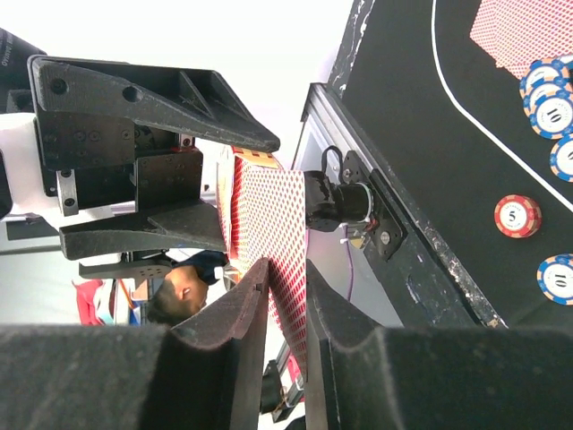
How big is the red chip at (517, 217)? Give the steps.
Physical span ≈ 3.9 cm
Opposite edges: (517, 195), (517, 237)
Apparent span = 237 − 195 = 42 px
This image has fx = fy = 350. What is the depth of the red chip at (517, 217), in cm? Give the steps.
Distance from the camera = focal length × physical span / apparent span = 350 × 3.9 / 42 = 32.5 cm
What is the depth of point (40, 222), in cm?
78.9
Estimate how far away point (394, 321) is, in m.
0.54
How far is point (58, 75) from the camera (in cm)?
16.7
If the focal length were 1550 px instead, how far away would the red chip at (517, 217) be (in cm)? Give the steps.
Distance from the camera = focal length × physical span / apparent span = 1550 × 3.9 / 42 = 143.9 cm
